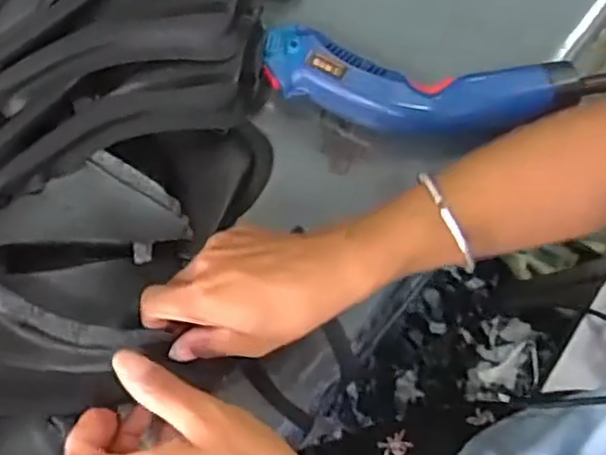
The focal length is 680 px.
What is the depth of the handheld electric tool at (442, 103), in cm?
48.0
